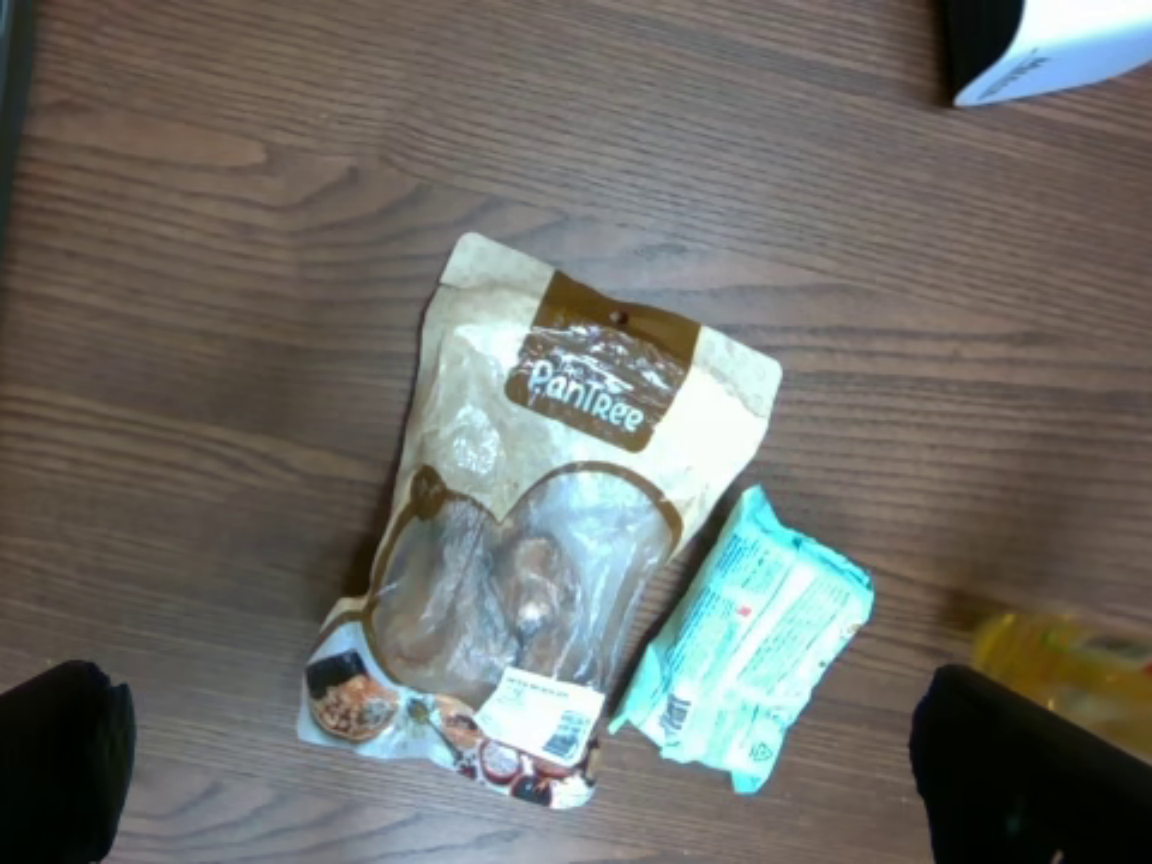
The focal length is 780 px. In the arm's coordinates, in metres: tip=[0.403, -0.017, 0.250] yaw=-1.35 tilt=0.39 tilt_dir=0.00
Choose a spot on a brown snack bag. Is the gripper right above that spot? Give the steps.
Brown snack bag: pixel (591, 404)
Spot straight below the gripper: (445, 472)
Gap right in the image ~ 0.064 m
Gap up in the image ~ 0.028 m
Image right, in the arm's axes = (cos(yaw), sin(yaw)) = (cos(-1.35), sin(-1.35)) = (0.219, -0.976)
Image up, in the arm's axes = (-sin(yaw), cos(yaw)) = (0.976, 0.219)
Move = gap right * image right + gap up * image up = 0.064 * (0.219, -0.976) + 0.028 * (0.976, 0.219) = (0.041, -0.056) m
New position = tip + move = (0.403, -0.017) + (0.041, -0.056) = (0.444, -0.073) m
Distance to move = sqrt(0.041**2 + (-0.056)**2) = 0.069 m
Lined up (within 0.02 m)? 0.069 >= 0.02, so no
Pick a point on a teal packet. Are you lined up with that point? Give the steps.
Teal packet: pixel (771, 613)
Spot straight below the gripper: (445, 472)
Gap right in the image ~ 0.143 m
Gap up in the image ~ -0.062 m
Image right, in the arm's axes = (cos(yaw), sin(yaw)) = (cos(-1.35), sin(-1.35)) = (0.219, -0.976)
Image up, in the arm's axes = (-sin(yaw), cos(yaw)) = (0.976, 0.219)
Move = gap right * image right + gap up * image up = 0.143 * (0.219, -0.976) + (-0.062) * (0.976, 0.219) = (-0.029, -0.153) m
New position = tip + move = (0.403, -0.017) + (-0.029, -0.153) = (0.374, -0.170) m
Distance to move = sqrt((-0.029)**2 + (-0.153)**2) = 0.156 m
Lined up (within 0.02 m)? 0.156 >= 0.02, so no
